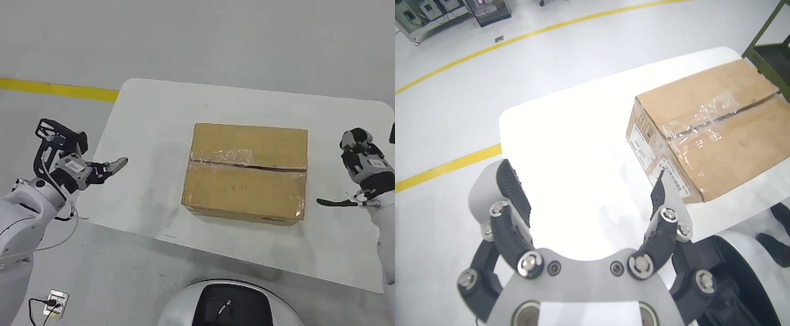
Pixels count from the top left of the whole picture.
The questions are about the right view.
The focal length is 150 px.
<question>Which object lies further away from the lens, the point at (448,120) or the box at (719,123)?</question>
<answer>point at (448,120)</answer>
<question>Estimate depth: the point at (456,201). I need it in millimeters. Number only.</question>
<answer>1092</answer>
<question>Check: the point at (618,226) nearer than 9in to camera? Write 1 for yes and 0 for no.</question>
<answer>0</answer>
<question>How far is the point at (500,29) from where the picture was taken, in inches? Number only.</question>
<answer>72.2</answer>
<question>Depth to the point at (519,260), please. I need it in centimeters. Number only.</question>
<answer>6.3</answer>
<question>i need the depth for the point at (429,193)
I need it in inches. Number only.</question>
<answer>44.4</answer>
